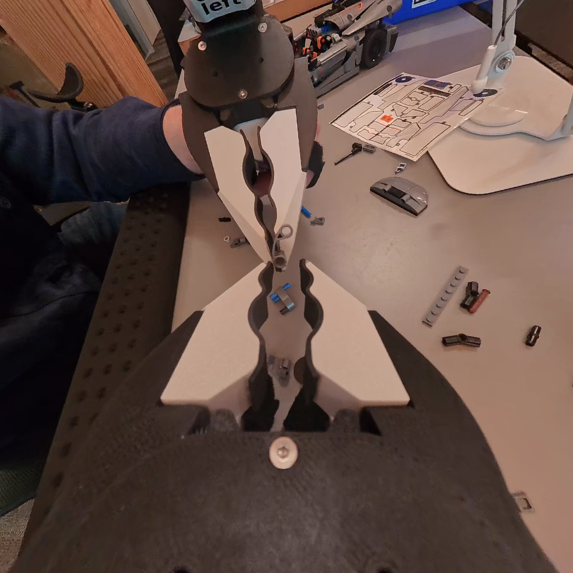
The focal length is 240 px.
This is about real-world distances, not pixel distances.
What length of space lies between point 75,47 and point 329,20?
1.885 ft

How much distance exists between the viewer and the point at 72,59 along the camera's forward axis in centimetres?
55.3

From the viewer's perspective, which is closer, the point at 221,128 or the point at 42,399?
the point at 221,128

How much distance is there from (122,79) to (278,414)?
0.844 meters

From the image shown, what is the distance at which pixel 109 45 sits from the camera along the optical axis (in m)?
0.573

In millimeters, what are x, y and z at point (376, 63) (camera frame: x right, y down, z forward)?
(151, -375, 404)

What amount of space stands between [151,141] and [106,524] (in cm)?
36.0

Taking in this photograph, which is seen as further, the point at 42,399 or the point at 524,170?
the point at 42,399

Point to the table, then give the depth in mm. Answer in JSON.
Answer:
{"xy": [372, 248], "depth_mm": 252}

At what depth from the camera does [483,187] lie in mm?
248

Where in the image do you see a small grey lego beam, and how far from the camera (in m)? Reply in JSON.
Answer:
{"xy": [280, 260], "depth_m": 0.161}

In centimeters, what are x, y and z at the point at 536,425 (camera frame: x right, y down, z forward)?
(16.6, 9.2, 15.9)

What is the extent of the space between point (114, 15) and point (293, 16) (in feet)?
1.462

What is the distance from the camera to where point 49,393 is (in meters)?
0.324

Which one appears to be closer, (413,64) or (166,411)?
(166,411)

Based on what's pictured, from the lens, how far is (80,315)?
1.093 ft

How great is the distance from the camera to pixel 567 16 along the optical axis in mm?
343

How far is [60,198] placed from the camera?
1.192 ft

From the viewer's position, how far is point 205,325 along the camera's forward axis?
3.39 inches
